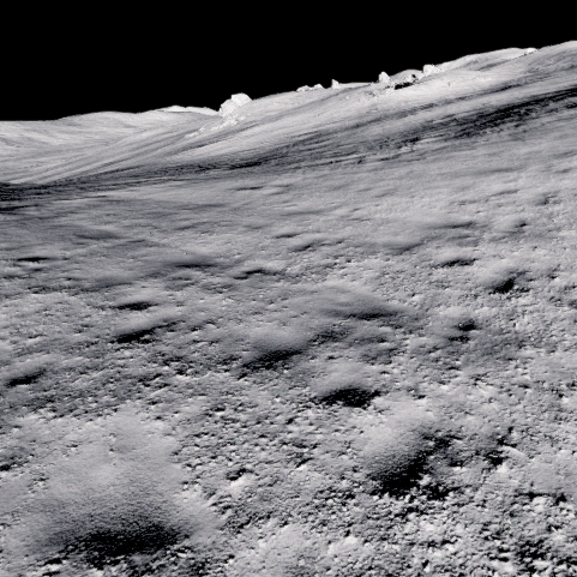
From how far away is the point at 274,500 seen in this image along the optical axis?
10.7 ft

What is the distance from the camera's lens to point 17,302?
6824 millimetres

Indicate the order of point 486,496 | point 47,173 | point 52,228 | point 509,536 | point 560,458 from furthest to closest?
point 47,173 > point 52,228 > point 560,458 > point 486,496 > point 509,536

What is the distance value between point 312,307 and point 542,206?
20.9 feet

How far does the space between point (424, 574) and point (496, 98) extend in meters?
33.7

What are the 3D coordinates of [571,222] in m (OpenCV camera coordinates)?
(5.95, -1.39, 7.75)

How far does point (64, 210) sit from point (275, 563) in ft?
51.0

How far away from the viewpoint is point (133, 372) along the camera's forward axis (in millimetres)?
4905

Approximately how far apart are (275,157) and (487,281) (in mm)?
21185

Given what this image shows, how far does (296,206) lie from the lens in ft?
38.5

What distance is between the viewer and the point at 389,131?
84.5 feet

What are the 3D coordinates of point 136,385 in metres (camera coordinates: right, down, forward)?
(-1.79, 1.14, 4.66)

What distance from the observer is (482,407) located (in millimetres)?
3997

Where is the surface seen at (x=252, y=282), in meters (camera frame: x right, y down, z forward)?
(-0.66, -0.12, 7.31)

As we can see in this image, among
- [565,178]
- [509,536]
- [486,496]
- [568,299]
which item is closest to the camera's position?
[509,536]

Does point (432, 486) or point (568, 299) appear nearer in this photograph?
point (432, 486)

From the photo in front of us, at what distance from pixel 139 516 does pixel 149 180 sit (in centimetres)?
2164

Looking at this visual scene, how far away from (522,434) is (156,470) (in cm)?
348

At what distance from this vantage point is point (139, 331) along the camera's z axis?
5.84 meters

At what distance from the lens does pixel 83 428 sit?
13.4ft

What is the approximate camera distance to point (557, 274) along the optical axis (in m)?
6.25

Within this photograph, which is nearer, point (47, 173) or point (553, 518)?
point (553, 518)

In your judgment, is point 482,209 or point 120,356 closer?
point 120,356
